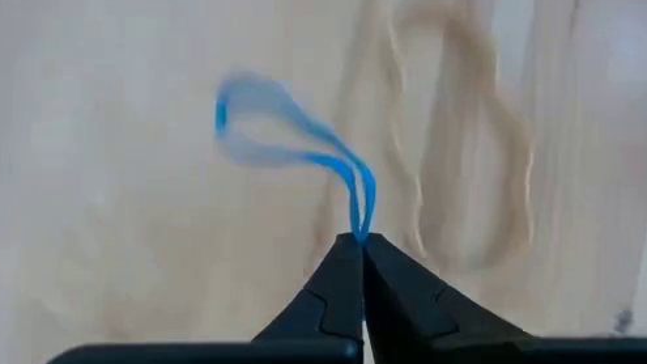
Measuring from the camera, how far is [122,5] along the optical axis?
19.5 centimetres

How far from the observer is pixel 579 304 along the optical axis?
244 millimetres

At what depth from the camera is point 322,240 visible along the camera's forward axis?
215 millimetres

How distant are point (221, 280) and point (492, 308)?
14.6 centimetres

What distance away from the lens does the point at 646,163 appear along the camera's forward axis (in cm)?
25.3

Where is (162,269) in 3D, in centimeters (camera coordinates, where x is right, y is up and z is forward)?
(-7.6, -4.1, 20.0)

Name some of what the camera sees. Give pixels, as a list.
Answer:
- thin blue rubber band [286,142]

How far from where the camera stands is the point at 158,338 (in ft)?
0.657

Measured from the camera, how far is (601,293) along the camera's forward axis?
24.7 cm

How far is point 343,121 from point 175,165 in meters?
0.085

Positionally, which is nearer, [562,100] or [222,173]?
[222,173]

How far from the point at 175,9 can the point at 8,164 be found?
0.341ft

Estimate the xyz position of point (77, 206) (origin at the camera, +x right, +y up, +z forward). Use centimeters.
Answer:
(-11.4, -1.1, 19.3)

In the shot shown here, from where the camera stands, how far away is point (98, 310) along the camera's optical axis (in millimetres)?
195

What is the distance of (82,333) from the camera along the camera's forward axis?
19.4 cm

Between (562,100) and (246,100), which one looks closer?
(246,100)

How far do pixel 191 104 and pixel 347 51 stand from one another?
0.082m
